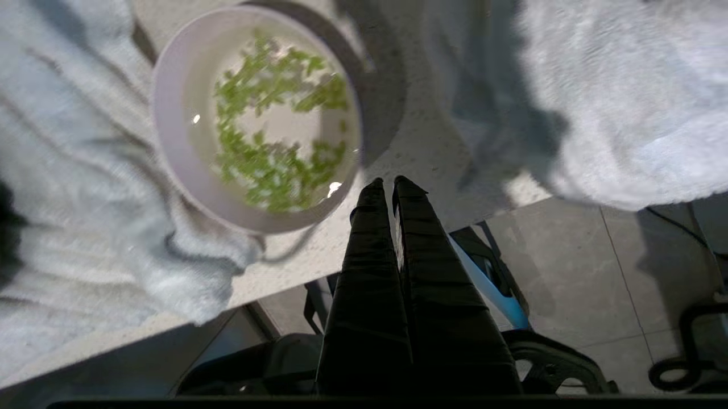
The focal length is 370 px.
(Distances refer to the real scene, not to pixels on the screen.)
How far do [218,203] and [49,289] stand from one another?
0.765 ft

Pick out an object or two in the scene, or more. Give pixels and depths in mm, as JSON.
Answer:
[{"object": "bowl", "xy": [188, 171], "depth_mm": 225}]

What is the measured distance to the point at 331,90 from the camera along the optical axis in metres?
0.21

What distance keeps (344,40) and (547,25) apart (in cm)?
11.0

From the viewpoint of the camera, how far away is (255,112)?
0.23m

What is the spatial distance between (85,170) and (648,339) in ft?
5.52

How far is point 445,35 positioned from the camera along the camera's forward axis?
0.617 feet

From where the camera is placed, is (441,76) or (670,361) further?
(670,361)

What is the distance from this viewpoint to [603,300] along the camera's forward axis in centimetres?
127.5

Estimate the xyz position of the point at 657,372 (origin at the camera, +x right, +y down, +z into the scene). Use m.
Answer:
(1.091, 0.617, 1.357)

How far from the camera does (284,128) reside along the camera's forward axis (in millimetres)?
226

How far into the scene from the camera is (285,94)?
0.22 m

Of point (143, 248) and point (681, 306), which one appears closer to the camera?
point (143, 248)

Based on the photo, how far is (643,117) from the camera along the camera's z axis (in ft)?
0.48

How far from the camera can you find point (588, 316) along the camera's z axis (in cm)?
131.2

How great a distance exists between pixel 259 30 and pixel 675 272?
1492 mm

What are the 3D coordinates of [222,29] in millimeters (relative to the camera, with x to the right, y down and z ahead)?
(-77, -96, 195)

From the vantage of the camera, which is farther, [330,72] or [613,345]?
[613,345]
